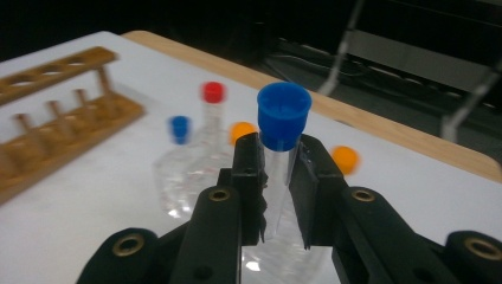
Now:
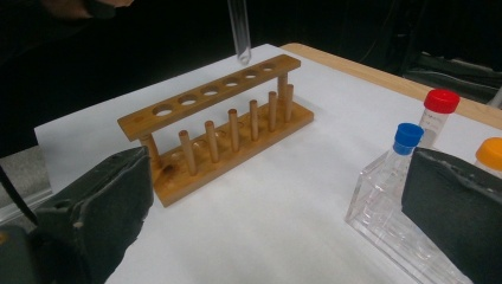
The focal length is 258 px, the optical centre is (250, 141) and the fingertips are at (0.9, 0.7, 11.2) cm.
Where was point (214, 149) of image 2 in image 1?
[5, 163]
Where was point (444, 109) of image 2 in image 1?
[215, 99]
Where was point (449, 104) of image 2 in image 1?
[216, 95]
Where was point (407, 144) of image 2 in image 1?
[178, 135]
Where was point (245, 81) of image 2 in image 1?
[43, 78]
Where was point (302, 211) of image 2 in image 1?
[121, 210]
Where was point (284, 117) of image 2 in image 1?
[108, 114]
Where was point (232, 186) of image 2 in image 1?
[41, 199]
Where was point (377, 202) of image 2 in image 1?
[177, 193]
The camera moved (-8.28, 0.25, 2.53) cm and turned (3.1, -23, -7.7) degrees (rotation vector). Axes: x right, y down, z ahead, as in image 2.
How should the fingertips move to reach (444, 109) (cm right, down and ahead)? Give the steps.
In image 1: (215, 99)
Lens distortion: small
With the camera's turn undone = (215, 99) rotated by (-3.1, 23, 7.7) degrees = (325, 115)
Disparity in x = 325 - 444 = -119 px
Pixels from centre = 325 - 250 = 75 px
Depth = (focal length * move right - pixels from centre * move ahead) / disparity = (258 * (-8.28) - 75 * 2.53) / (-119) = (-2136.24 - 189.75) / (-119) = -2325.99 / (-119) = 19.5 cm
Right of the camera ≈ 14.8 cm
Down from the camera ≈ -2.5 cm
From the fingertips = (right, down, depth) - fingertips = (14.8, -2.5, 19.5) - (0.9, 0.7, 11.2) = (13.9, -3.2, 8.3) cm
Is that point where the fingertips would close? no
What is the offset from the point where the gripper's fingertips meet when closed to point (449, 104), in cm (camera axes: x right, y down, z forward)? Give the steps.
In image 1: (216, 95)
Lens distortion: small
With the camera's turn undone = (216, 95) rotated by (-3.1, 23, 7.7) degrees = (327, 111)
Disparity in x = 327 - 449 = -122 px
Pixels from centre = 327 - 250 = 77 px
Depth = (focal length * move right - pixels from centre * move ahead) / disparity = (258 * (-8.28) - 77 * 2.53) / (-122) = (-2136.24 - 194.81) / (-122) = -2331.05 / (-122) = 19.1 cm
Right of the camera = (x - centre x) * depth / focal length = (449 - 250) * 19.1 / 258 = 14.7 cm
Down from the camera = (y - centre y) * depth / focal length = (104 - 141) * 19.1 / 258 = -2.7 cm
From the fingertips = (right, down, depth) - fingertips = (14.7, -2.7, 19.1) - (0.9, 0.7, 11.2) = (13.8, -3.4, 7.9) cm
Is that point where the fingertips would close? no
